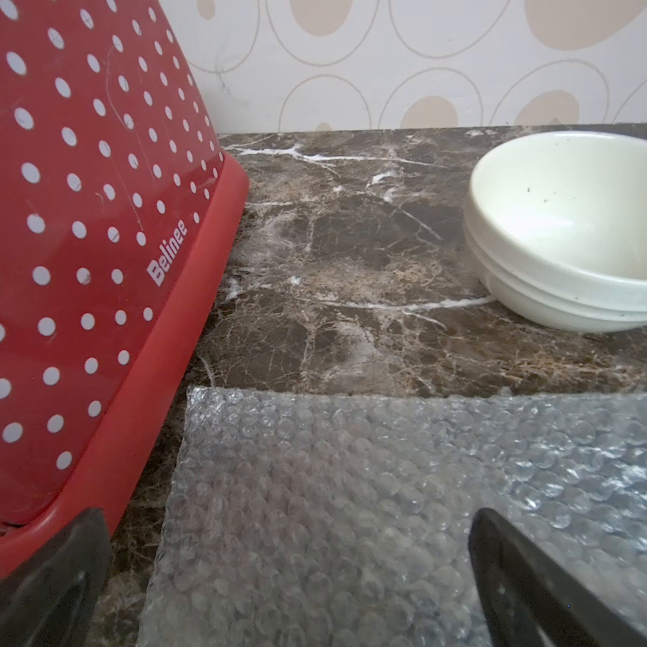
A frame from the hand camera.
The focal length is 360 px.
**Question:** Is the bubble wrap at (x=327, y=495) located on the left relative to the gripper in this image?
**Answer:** No

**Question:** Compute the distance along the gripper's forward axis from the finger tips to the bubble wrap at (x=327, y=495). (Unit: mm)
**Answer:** 51 millimeters

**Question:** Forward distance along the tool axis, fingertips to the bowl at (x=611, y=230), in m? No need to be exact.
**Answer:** 0.14 meters

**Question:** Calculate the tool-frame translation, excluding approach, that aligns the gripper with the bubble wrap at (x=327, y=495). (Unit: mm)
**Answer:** 18 millimeters right and 51 millimeters down

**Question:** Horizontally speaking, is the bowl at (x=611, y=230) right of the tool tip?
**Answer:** Yes

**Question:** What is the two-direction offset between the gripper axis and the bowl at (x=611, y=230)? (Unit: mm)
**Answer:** 185 millimeters right and 39 millimeters up

